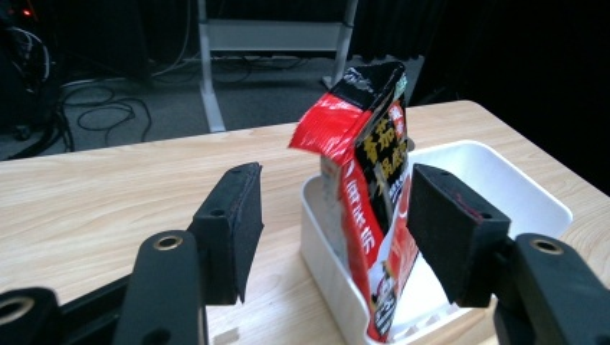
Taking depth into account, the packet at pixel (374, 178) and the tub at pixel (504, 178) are 19 cm apart.
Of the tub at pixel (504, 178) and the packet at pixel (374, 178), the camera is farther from the tub.
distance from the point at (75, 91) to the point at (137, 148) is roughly 153 cm
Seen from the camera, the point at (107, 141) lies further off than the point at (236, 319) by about 106 cm.
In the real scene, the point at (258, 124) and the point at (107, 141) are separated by 67 cm, point to point.
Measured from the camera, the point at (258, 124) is 158 cm away.
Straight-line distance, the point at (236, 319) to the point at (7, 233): 24 cm.
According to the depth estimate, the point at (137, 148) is 40 cm from the camera.
